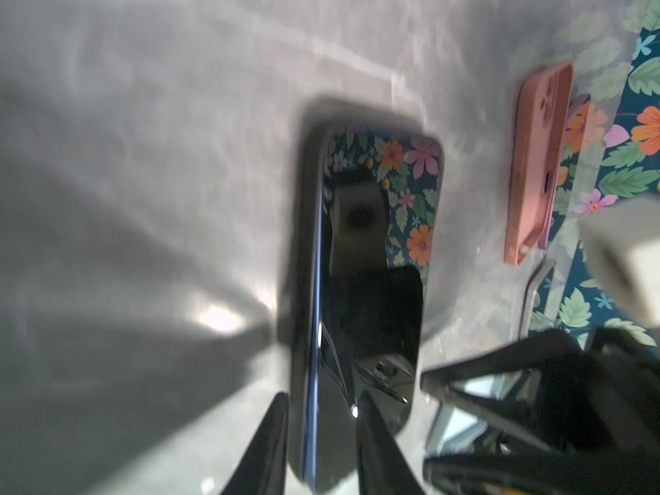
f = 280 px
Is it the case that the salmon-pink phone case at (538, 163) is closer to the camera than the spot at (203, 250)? no
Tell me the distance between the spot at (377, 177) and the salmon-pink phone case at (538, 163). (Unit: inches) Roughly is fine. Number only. 9
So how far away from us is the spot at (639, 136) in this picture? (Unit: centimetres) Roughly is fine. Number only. 49
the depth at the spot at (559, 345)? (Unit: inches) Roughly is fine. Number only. 6
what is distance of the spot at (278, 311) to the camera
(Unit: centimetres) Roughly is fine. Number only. 10
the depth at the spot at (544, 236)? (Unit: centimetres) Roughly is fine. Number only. 32
